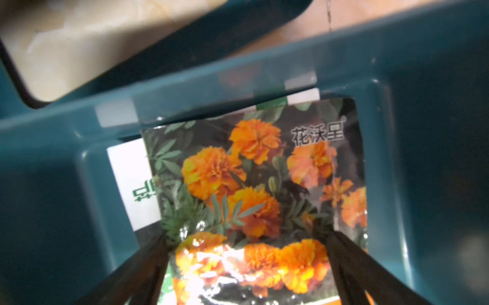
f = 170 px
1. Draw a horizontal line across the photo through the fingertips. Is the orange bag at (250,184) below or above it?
above
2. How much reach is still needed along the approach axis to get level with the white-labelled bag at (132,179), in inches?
around 0.7 inches
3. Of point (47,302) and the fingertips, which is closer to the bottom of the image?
point (47,302)
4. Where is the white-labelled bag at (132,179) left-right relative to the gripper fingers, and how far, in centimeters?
left by 6.5 centimeters
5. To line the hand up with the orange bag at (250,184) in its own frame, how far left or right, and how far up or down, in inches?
right by 0.1 inches, then up by 1.2 inches
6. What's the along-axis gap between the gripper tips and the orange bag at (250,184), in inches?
around 0.5 inches
